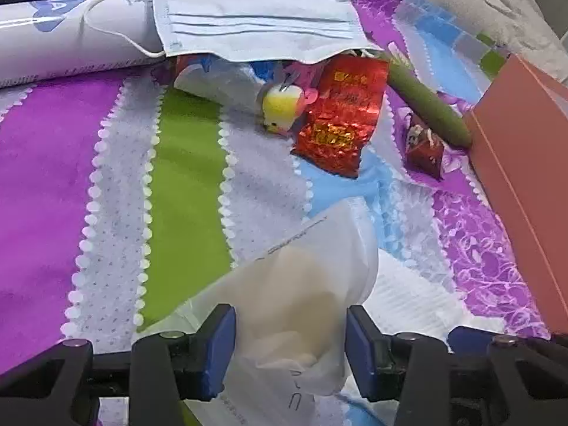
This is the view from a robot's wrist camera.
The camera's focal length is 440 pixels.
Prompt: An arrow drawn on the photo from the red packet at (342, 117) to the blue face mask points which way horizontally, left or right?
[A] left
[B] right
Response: [A]

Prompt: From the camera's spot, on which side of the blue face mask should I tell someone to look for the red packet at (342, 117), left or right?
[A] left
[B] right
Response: [B]

